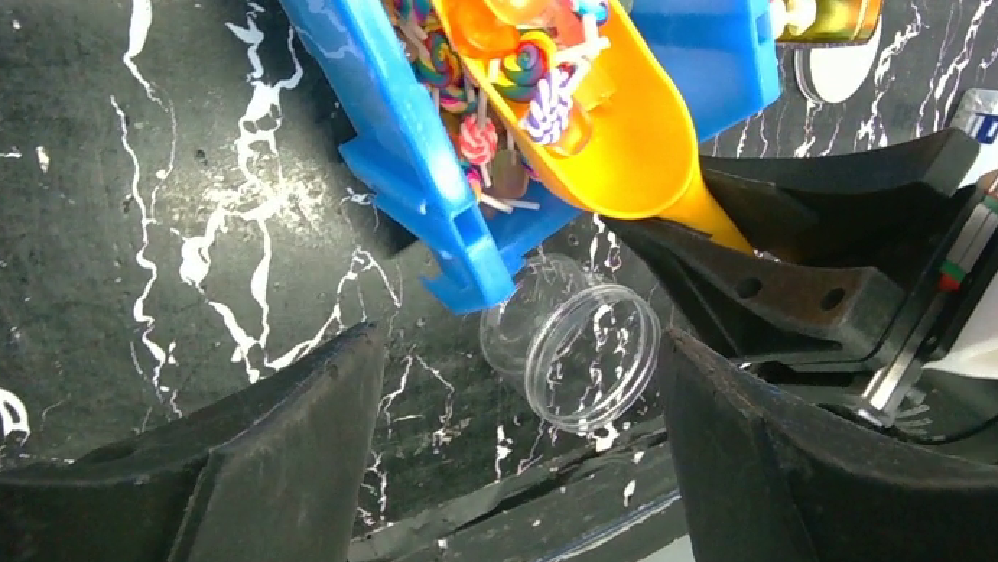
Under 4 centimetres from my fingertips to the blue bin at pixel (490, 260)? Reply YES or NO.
NO

